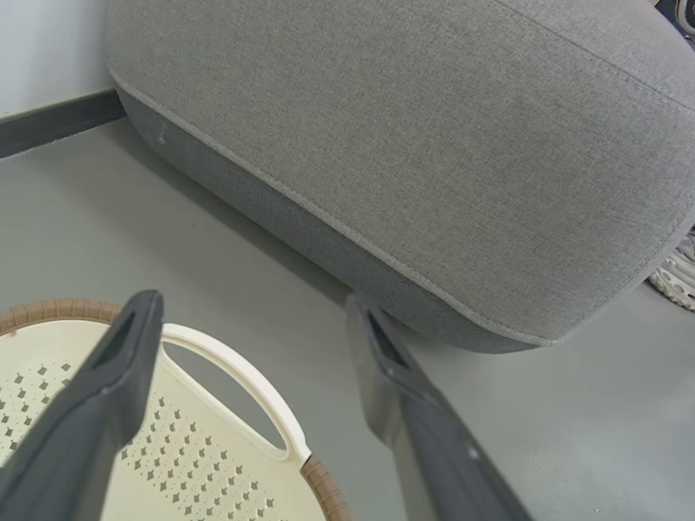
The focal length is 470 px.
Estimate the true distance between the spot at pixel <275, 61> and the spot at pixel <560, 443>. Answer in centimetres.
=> 50.0cm
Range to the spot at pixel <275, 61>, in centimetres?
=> 39.1cm
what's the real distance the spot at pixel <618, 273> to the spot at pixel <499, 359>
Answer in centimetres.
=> 22.9cm
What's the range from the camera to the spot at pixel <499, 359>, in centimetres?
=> 59.8cm
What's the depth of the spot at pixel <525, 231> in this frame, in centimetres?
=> 38.9cm
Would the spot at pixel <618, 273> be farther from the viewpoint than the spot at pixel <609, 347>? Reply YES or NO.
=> NO
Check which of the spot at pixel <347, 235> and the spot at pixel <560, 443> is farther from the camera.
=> The spot at pixel <560, 443>
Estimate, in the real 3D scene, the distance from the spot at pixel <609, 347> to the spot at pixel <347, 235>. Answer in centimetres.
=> 48.6cm
